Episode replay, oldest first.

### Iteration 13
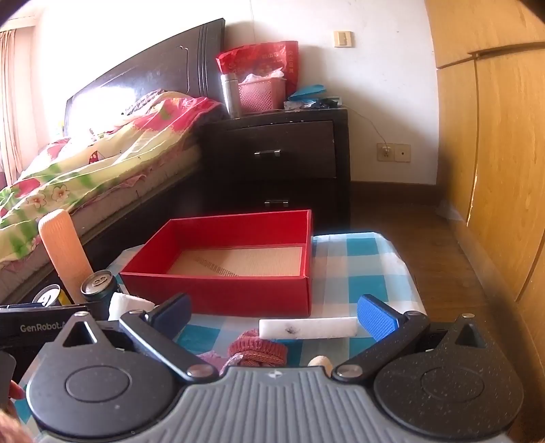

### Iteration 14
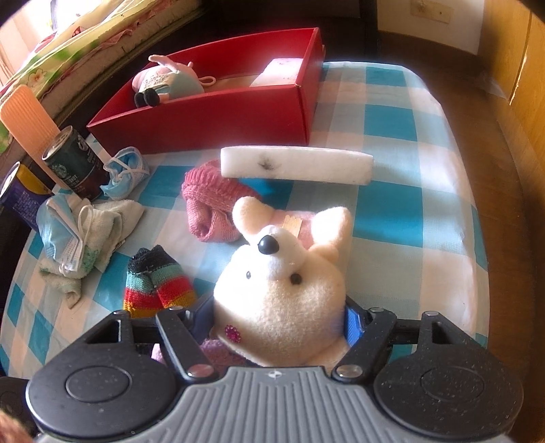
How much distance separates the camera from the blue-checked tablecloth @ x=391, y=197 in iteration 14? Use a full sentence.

The distance from the camera to the blue-checked tablecloth @ x=391, y=197 in iteration 14 comes out to 18.6 centimeters.

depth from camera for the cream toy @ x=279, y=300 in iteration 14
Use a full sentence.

The cream toy @ x=279, y=300 in iteration 14 lies at roughly 10.6 centimeters from the camera.

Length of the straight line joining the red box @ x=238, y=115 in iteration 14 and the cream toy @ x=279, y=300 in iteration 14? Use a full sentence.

Going straight from the red box @ x=238, y=115 in iteration 14 to the cream toy @ x=279, y=300 in iteration 14 covers 17.4 centimeters.

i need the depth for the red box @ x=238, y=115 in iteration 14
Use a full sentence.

The red box @ x=238, y=115 in iteration 14 lies at roughly 20.8 centimeters from the camera.

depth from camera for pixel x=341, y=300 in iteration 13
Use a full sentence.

Looking through the camera, pixel x=341, y=300 in iteration 13 is about 33.1 centimeters away.

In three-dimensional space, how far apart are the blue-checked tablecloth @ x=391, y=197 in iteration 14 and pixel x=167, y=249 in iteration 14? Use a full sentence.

Measured in 3D, the distance from the blue-checked tablecloth @ x=391, y=197 in iteration 14 to pixel x=167, y=249 in iteration 14 is 19.3 centimeters.

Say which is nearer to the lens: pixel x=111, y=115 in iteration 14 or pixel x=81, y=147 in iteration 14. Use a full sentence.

For pixel x=111, y=115 in iteration 14 versus pixel x=81, y=147 in iteration 14, closer to the camera is pixel x=81, y=147 in iteration 14.

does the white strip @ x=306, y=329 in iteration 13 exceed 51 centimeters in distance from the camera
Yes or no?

No

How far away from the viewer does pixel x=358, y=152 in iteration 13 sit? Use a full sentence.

The z-distance from the camera to pixel x=358, y=152 in iteration 13 is 110.9 centimeters.

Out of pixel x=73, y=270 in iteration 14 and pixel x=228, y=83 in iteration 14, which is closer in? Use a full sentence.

When pixel x=73, y=270 in iteration 14 and pixel x=228, y=83 in iteration 14 are compared by distance to the camera, the closer is pixel x=73, y=270 in iteration 14.

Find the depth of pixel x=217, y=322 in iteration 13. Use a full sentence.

By my estimate, pixel x=217, y=322 in iteration 13 is 32.9 centimeters from the camera.

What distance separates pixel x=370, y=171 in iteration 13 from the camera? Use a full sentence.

Pixel x=370, y=171 in iteration 13 appears at a camera distance of 113.5 centimeters.

